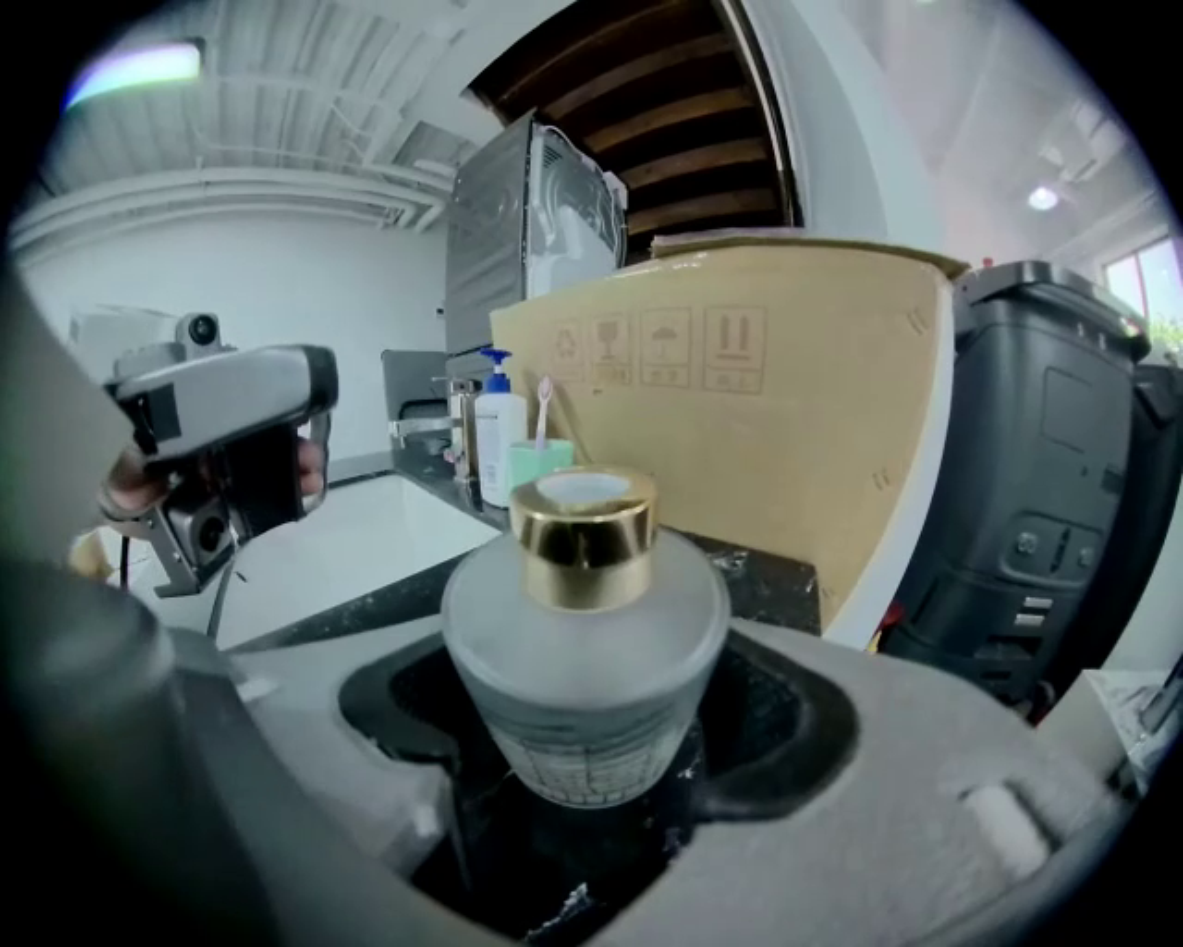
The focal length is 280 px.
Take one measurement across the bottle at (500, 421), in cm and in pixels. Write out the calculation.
True size ≈ 20.4 cm
Edge pixels: (500, 350), (500, 505)
Size in pixels = 505 − 350 = 155 px
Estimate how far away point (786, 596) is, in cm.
18.9
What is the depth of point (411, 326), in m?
1.953
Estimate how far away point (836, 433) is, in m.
0.180
